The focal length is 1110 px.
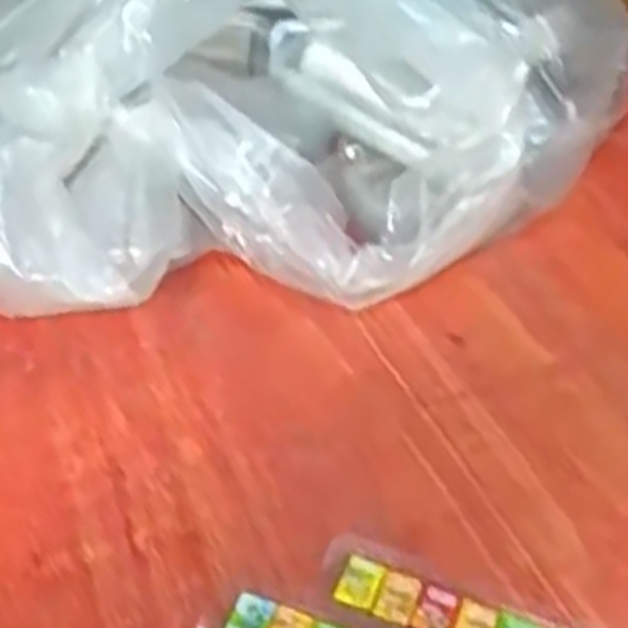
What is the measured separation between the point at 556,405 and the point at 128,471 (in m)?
0.227

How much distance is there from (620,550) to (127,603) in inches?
9.04

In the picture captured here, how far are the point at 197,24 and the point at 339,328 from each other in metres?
0.183

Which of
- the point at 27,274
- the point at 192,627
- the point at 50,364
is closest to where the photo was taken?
the point at 192,627

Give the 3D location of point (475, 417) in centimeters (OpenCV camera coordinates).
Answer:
(8.3, 5.4, 57.3)

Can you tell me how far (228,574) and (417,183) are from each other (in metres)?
0.253

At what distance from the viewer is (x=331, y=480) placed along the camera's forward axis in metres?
0.530

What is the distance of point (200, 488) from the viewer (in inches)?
20.34

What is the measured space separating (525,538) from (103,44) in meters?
0.362

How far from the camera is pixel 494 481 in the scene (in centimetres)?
54.0

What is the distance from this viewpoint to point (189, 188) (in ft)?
1.982

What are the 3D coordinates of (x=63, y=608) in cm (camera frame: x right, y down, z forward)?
(-10.6, 12.5, 46.0)

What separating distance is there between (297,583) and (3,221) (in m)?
0.215

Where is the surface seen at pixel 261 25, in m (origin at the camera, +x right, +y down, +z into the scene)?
(-0.033, -0.182, 0.710)

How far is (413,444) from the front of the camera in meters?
0.551

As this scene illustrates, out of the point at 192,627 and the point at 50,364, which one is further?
the point at 50,364

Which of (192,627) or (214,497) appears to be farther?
(214,497)

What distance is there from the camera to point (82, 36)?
64.3 centimetres

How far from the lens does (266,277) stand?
623mm

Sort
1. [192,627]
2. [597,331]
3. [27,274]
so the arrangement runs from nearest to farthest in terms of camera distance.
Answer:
[192,627] → [27,274] → [597,331]

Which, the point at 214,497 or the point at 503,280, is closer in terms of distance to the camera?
the point at 214,497

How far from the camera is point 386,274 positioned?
2.044 feet

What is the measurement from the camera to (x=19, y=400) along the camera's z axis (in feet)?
1.807
